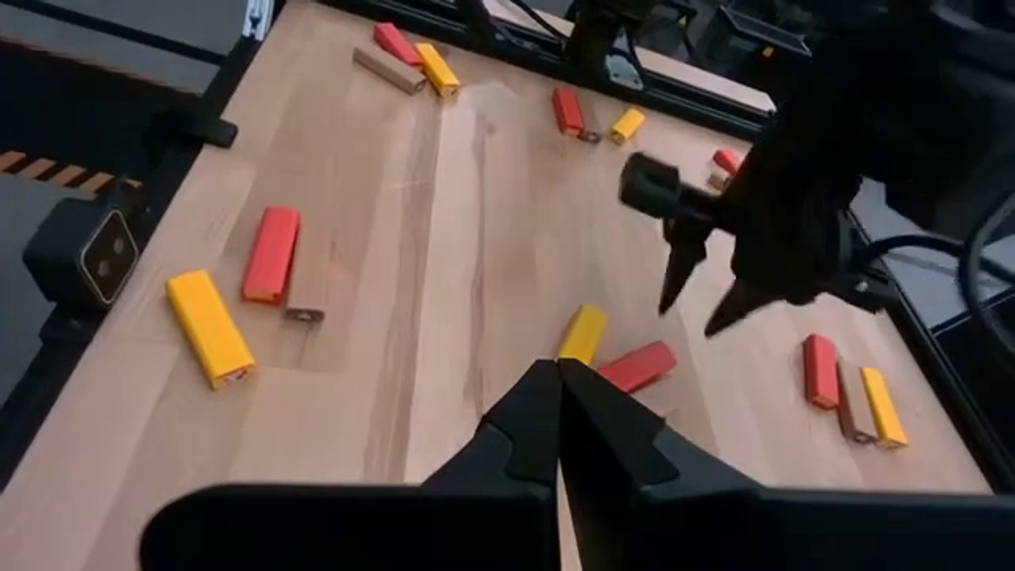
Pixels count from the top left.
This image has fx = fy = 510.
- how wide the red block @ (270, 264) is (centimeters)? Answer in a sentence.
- The red block @ (270, 264) is approximately 2.5 centimeters in width.
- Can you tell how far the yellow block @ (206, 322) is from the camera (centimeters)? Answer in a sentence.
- The z-distance from the camera to the yellow block @ (206, 322) is 29.8 centimeters.
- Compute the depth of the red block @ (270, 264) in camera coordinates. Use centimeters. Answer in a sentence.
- The z-distance from the camera to the red block @ (270, 264) is 33.8 centimeters.
